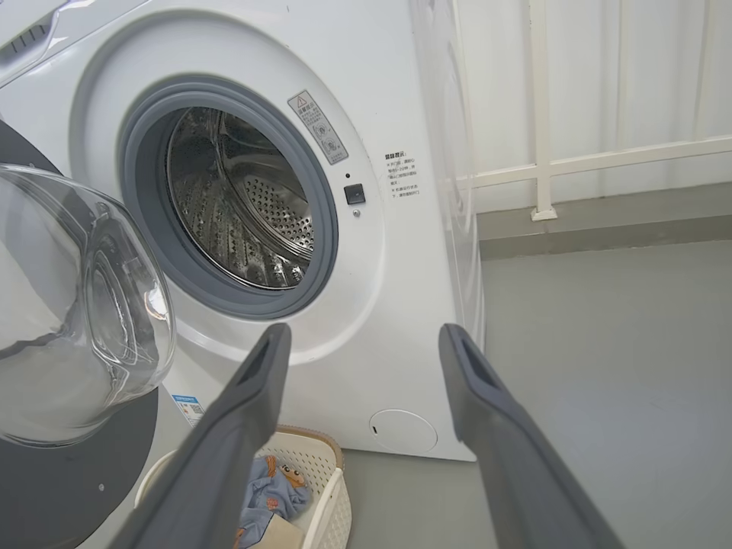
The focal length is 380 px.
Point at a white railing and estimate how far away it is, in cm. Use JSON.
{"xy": [547, 168], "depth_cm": 109.5}
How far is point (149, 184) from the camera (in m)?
0.543
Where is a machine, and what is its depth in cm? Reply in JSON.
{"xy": [259, 117], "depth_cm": 41.2}
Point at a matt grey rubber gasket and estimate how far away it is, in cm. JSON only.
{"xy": [185, 92], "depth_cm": 42.4}
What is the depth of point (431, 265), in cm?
42.0
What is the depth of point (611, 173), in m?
1.128
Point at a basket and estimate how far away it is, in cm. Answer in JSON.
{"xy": [303, 448], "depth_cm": 56.5}
